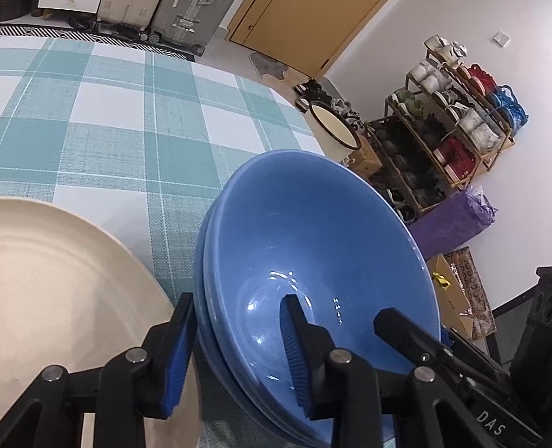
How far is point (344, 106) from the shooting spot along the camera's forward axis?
9.079ft

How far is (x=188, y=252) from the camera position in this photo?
267mm

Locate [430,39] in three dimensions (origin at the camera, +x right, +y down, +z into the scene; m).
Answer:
(1.410, -1.589, 1.812)

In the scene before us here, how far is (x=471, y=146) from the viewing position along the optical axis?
5.331ft

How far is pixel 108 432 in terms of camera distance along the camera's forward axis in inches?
1.74

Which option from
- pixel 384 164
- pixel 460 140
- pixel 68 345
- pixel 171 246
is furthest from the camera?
pixel 384 164

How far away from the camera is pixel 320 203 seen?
0.692 feet

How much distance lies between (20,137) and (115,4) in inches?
80.12

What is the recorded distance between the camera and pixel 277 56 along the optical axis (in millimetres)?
2891

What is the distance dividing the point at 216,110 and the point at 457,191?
2.093 m

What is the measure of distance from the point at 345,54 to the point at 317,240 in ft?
12.406

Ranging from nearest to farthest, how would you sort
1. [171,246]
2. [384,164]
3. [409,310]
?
[409,310] < [171,246] < [384,164]

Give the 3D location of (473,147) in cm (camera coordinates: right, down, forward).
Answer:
(142.6, -54.0, 160.3)

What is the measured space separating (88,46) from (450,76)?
2.497m

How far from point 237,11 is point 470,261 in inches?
124.86

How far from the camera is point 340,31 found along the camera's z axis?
2744 millimetres

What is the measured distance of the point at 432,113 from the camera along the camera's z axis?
2069 millimetres

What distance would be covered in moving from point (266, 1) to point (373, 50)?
4.437 ft

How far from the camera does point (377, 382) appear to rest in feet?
0.222

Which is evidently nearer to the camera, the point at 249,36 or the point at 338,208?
the point at 338,208

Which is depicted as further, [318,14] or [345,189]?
[318,14]

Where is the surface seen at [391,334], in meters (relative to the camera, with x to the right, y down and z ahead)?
(0.080, 0.073, 0.170)

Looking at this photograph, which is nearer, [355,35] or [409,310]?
[409,310]
